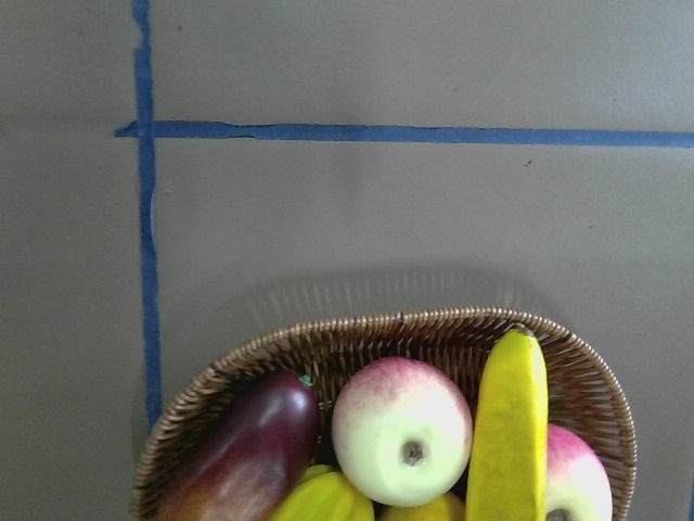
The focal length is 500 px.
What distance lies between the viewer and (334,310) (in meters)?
0.33

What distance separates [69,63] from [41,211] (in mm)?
87

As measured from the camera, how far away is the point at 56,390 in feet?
1.02

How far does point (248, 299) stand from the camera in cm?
31.9

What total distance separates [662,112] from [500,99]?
0.12m

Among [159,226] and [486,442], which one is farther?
[159,226]

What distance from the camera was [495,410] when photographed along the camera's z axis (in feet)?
0.88

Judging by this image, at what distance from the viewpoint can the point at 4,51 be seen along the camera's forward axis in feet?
0.92

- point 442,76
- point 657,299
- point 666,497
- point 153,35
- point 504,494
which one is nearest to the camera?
point 504,494

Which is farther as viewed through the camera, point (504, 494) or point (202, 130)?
point (202, 130)

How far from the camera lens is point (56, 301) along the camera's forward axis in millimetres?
303

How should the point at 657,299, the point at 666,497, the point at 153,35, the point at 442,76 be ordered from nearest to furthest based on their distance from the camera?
the point at 153,35 → the point at 442,76 → the point at 657,299 → the point at 666,497

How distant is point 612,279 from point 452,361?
0.13 metres

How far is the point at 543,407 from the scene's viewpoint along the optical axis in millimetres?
266

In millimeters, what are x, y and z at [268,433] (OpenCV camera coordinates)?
(-43, 94, 269)

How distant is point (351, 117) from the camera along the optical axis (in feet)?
1.02

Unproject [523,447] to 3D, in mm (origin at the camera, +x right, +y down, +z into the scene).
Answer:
(90, 97, 257)

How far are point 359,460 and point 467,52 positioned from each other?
0.25m

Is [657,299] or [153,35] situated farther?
[657,299]

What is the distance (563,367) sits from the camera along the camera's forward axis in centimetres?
32.4

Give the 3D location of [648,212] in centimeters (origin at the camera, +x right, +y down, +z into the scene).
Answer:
(21.0, -3.3, 35.0)

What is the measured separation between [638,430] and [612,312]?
0.10m

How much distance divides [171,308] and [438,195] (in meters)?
0.18
